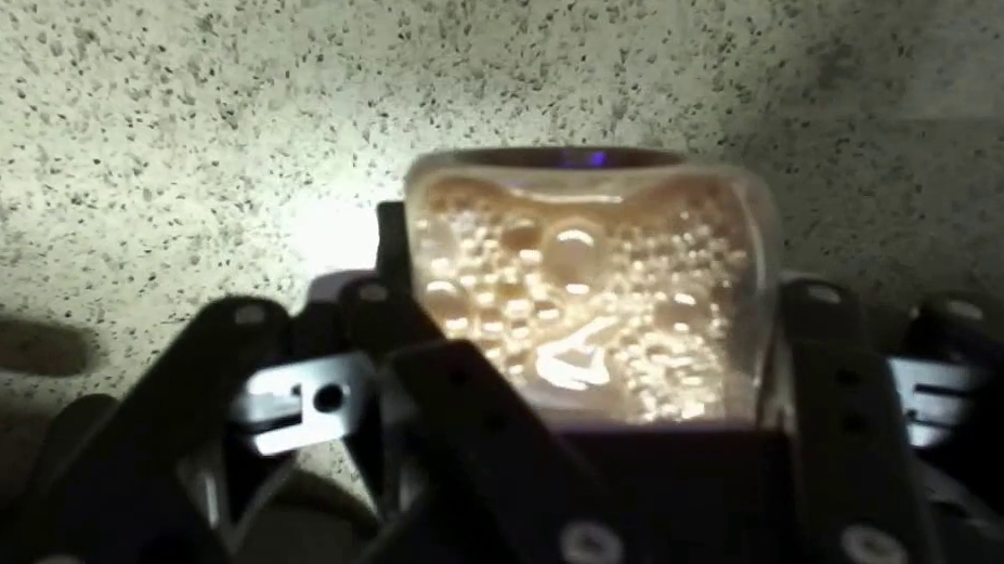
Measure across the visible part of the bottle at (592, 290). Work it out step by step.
Actual span ≈ 5.9 cm
Opposite edges: (414, 291), (776, 289)
Span in the image = √((776 − 414)² + (291 − 289)²) = 362 px
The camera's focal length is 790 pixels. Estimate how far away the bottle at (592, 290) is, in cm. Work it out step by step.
Distance from the camera = focal length × actual span / span in the image = 790 × 5.9 / 362 = 12.9 cm
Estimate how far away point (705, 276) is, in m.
0.13
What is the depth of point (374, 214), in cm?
34.7
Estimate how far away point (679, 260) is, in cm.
13.4
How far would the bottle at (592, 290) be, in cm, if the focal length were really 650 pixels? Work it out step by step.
Distance from the camera = focal length × actual span / span in the image = 650 × 5.9 / 362 = 10.6 cm
